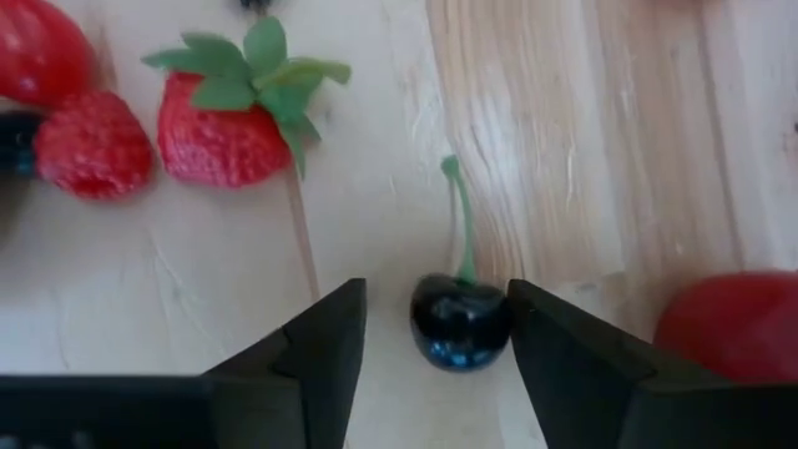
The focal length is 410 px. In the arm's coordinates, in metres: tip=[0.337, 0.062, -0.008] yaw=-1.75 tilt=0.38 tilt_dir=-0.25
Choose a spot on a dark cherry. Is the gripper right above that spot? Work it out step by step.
Dark cherry: pixel (460, 322)
Going straight down, the gripper lands at: (439, 295)
Error right in the image ~ 0.004 m
Error up in the image ~ -0.005 m
Image right, in the arm's axes = (cos(yaw), sin(yaw)) = (cos(-1.75), sin(-1.75)) = (-0.178, -0.984)
Image up, in the arm's axes = (-sin(yaw), cos(yaw)) = (0.984, -0.178)
Move = error right * image right + error up * image up = 0.004 * (-0.178, -0.984) + (-0.005) * (0.984, -0.178) = (-0.006, -0.003) m
Goal = tip + move = (0.337, 0.062) + (-0.006, -0.003) = (0.331, 0.059) m
Distance to move = sqrt((-0.006)**2 + (-0.003)**2) = 0.007 m
Lined up (within 0.02 m)? 0.007 < 0.02, so yes
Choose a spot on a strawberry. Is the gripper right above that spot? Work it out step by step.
Strawberry: pixel (232, 119)
Going straight down, the gripper lands at: (439, 295)
Error right in the image ~ -0.047 m
Error up in the image ~ 0.040 m
Image right, in the arm's axes = (cos(yaw), sin(yaw)) = (cos(-1.75), sin(-1.75)) = (-0.178, -0.984)
Image up, in the arm's axes = (-sin(yaw), cos(yaw)) = (0.984, -0.178)
Move = error right * image right + error up * image up = -0.047 * (-0.178, -0.984) + 0.040 * (0.984, -0.178) = (0.048, 0.039) m
Goal = tip + move = (0.337, 0.062) + (0.048, 0.039) = (0.385, 0.101) m
Distance to move = sqrt(0.048**2 + 0.039**2) = 0.062 m
Lined up (within 0.02 m)? 0.062 >= 0.02, so no
